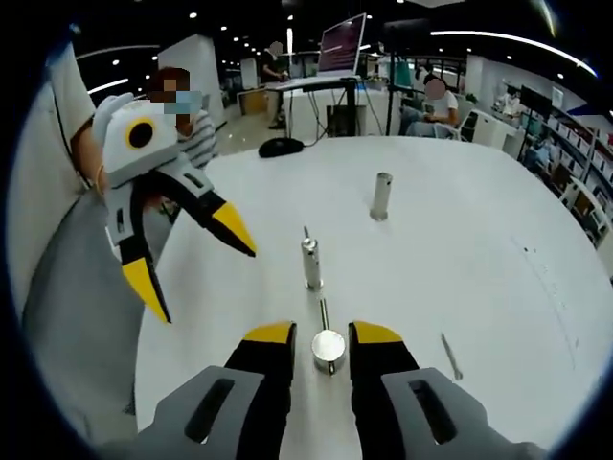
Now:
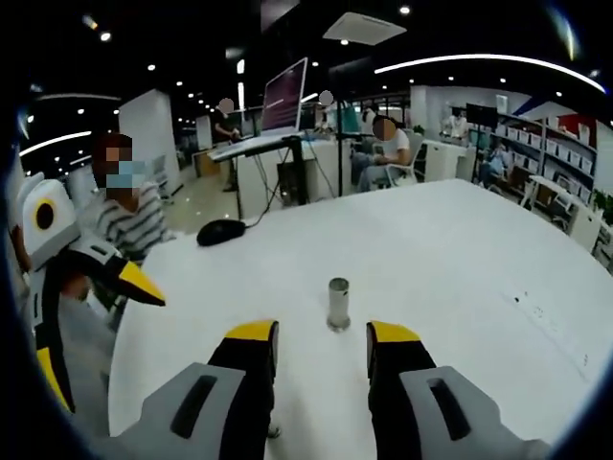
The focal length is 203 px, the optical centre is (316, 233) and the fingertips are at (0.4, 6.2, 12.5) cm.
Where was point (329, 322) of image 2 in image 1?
[372, 214]
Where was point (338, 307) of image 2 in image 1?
[382, 197]
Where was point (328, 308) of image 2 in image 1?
[371, 206]
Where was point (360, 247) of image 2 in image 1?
[403, 173]
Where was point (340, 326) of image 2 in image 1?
[379, 217]
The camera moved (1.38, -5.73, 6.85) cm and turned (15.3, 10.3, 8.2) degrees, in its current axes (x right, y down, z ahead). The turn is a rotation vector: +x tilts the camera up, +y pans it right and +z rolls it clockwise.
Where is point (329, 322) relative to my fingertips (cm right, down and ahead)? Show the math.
In image 1: (372, 214)
Lens distortion: too large to triangulate
Depth ≈ 21.0 cm
Right of the camera ≈ 1.5 cm
Down from the camera ≈ 9.8 cm
From the fingertips = (right, down, depth) - fingertips = (1.5, 9.8, 21.0) - (0.4, 6.2, 12.5) = (1.1, 3.6, 8.5) cm
Is that point where the fingertips would close? no
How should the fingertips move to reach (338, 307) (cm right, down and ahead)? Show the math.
In image 1: (382, 197)
Lens distortion: too large to triangulate
Depth ≈ 18.8 cm
Right of the camera ≈ 2.1 cm
Down from the camera ≈ 7.1 cm
From the fingertips = (right, down, depth) - fingertips = (2.1, 7.1, 18.8) - (0.4, 6.2, 12.5) = (1.7, 0.9, 6.3) cm
Is that point where the fingertips would close? no
